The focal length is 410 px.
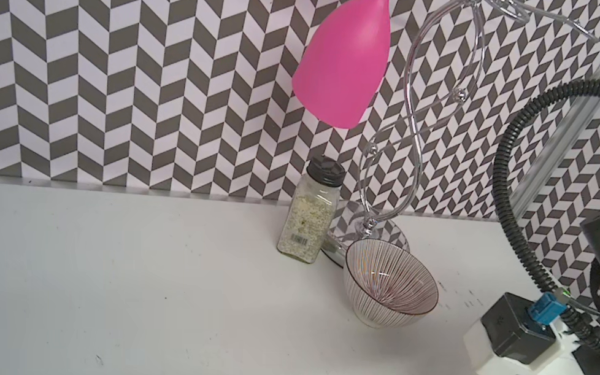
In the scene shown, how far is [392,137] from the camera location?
2.158 ft

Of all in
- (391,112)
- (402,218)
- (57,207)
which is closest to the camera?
(57,207)

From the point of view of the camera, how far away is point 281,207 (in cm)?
58.8

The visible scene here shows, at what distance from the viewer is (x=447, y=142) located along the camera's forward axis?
0.703m

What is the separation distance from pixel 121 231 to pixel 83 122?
12.1cm

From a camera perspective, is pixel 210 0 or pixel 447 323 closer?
pixel 210 0

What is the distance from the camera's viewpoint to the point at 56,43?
0.443 m

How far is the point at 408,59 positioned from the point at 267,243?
267mm

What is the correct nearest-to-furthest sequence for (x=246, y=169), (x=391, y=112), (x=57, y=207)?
(x=57, y=207) → (x=246, y=169) → (x=391, y=112)

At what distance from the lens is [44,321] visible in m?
0.342

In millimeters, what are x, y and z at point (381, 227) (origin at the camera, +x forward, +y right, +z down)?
(598, 126, 58)

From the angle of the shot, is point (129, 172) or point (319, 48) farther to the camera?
point (129, 172)

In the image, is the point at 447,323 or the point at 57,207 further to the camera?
the point at 447,323

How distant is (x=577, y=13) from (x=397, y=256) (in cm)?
48.7

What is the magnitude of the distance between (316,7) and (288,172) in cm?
20.5

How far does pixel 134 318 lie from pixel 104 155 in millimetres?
213

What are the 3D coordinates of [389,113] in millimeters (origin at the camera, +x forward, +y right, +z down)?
(630, 140, -99)

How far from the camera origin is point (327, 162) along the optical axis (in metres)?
0.478

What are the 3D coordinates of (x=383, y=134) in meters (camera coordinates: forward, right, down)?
(0.648, 0.136, -0.072)

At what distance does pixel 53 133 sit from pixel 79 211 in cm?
8.5

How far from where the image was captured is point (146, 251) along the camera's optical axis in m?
0.438

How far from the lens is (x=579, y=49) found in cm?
69.6

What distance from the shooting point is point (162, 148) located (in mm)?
532
